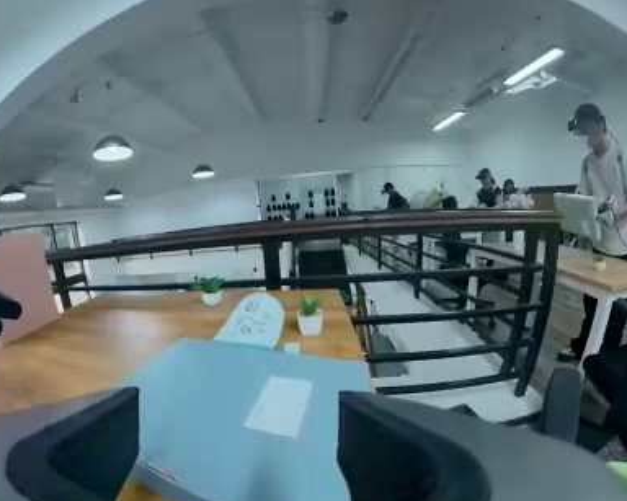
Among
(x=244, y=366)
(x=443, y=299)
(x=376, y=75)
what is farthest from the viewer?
(x=376, y=75)

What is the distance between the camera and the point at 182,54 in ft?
8.89

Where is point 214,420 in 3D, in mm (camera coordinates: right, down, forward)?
(-94, 180, 210)

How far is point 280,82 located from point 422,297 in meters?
4.43

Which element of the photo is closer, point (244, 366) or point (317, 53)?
point (244, 366)

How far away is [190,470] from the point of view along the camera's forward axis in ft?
0.47

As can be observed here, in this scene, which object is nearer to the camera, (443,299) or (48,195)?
(443,299)

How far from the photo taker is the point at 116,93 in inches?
111.44

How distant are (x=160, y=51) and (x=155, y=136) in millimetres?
2846

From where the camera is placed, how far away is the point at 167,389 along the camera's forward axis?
24.5 centimetres

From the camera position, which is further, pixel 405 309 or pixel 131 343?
pixel 405 309

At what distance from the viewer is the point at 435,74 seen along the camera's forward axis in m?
4.03

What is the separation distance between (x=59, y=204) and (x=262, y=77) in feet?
16.03

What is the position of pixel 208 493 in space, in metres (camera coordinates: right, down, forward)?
(-0.068, 0.191, 0.129)

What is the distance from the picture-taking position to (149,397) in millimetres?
225

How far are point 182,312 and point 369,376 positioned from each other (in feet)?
1.90

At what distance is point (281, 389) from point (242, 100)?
18.514ft

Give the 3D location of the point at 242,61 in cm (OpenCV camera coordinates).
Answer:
(-94.8, -309.6, 339.4)

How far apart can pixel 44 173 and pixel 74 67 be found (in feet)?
16.12

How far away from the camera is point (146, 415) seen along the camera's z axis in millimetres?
195

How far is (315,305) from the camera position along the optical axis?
0.53m

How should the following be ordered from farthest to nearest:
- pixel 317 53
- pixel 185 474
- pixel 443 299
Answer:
pixel 317 53, pixel 443 299, pixel 185 474

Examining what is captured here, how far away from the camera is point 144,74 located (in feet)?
9.02
